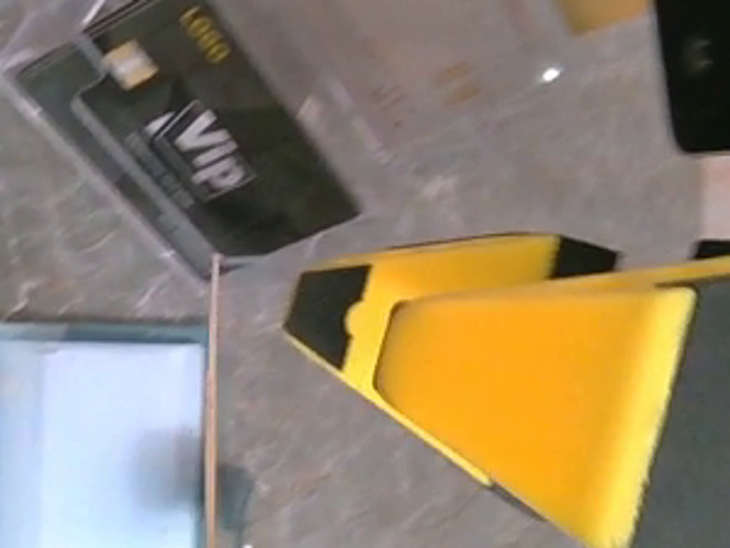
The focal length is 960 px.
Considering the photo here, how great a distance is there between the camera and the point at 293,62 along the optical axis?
24.9 centimetres

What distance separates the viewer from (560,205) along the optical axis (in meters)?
0.51

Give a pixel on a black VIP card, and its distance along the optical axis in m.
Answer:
(198, 147), 0.250 m

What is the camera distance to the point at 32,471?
229 mm

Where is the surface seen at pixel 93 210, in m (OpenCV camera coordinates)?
(-0.074, -0.017, 0.255)

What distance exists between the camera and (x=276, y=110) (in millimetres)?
244

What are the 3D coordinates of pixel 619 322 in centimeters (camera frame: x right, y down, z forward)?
(3.1, 0.6, 12.6)

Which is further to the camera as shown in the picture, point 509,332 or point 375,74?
point 375,74

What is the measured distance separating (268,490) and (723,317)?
0.22 metres

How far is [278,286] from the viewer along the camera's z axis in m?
0.32

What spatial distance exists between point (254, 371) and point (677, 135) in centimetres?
15.1

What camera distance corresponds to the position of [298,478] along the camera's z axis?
0.33 metres

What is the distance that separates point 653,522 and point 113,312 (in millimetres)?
173

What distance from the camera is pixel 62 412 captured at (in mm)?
237

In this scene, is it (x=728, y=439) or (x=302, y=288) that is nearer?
(x=728, y=439)

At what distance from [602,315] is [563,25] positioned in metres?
0.16

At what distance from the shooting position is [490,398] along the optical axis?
0.13 meters

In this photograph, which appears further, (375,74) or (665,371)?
(375,74)
